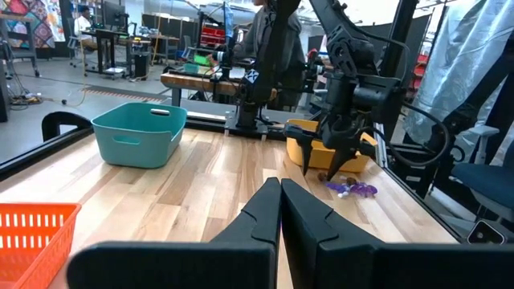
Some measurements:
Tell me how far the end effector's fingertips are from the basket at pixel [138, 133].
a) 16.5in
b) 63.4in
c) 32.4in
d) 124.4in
a) 16.5in

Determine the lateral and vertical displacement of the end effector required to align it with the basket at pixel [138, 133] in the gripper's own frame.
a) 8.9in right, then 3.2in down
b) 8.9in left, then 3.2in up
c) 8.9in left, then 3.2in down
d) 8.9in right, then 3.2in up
c) 8.9in left, then 3.2in down

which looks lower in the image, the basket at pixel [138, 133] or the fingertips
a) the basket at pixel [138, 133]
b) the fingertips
b) the fingertips

